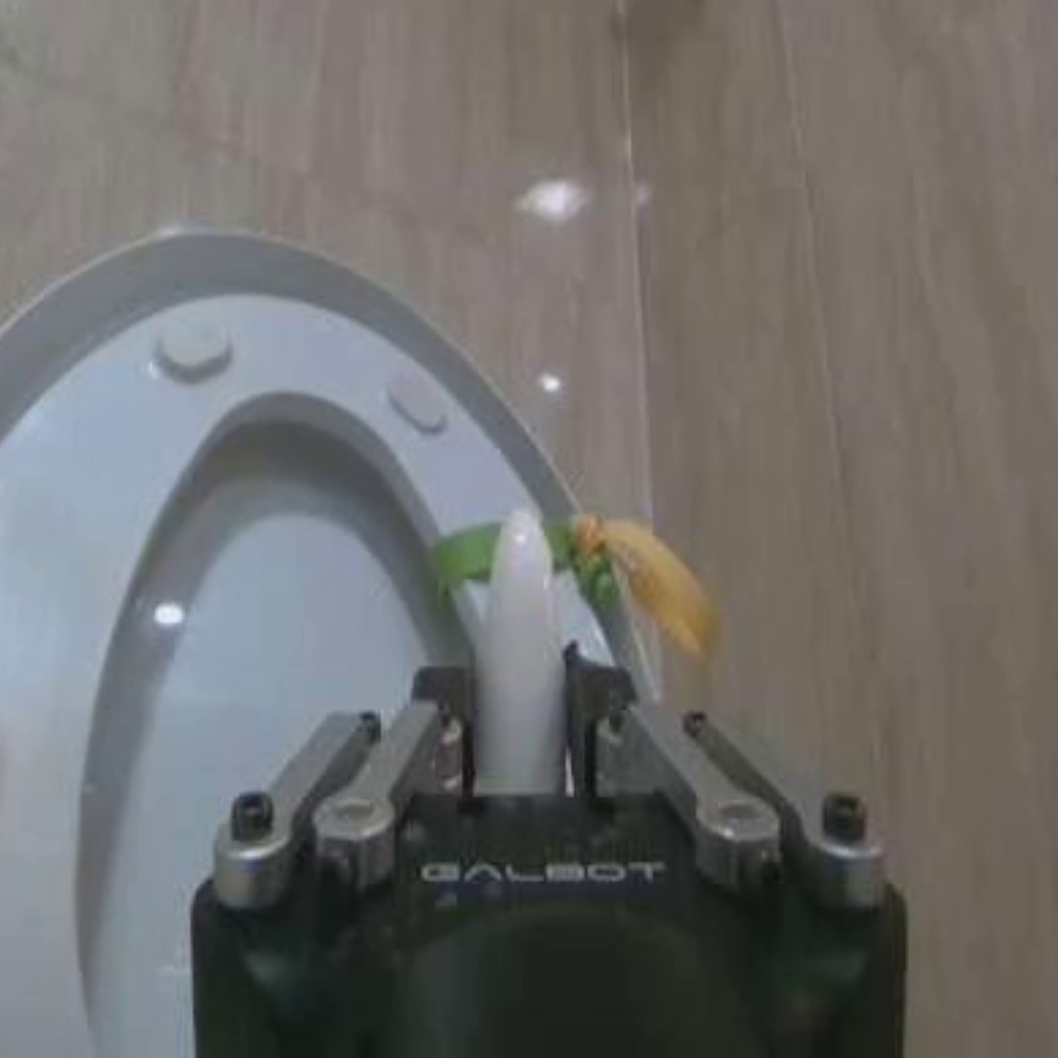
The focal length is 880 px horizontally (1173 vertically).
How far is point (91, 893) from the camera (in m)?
0.39
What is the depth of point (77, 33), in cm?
82.9
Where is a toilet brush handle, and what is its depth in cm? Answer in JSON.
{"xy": [512, 664], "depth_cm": 18.8}
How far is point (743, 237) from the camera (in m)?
0.94
